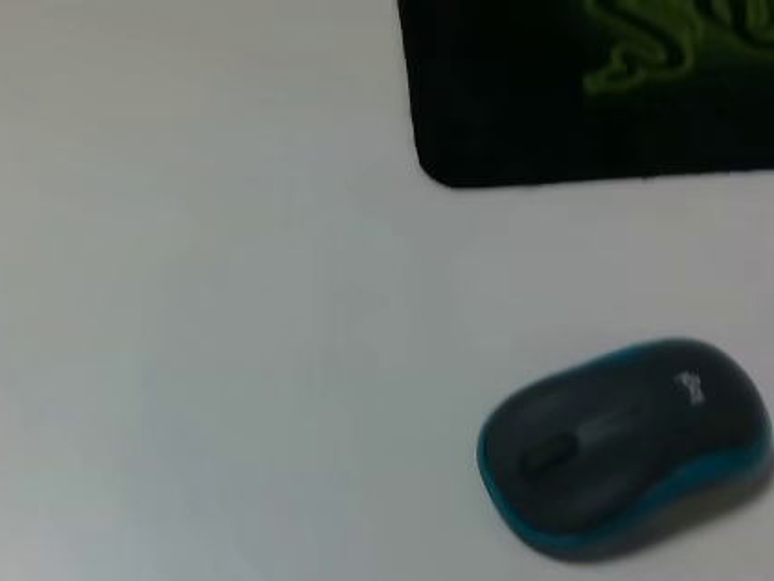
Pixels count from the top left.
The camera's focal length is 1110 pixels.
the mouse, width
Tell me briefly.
About 0.055 metres, judging by the image.
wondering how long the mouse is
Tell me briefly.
Best guess, 0.091 metres.
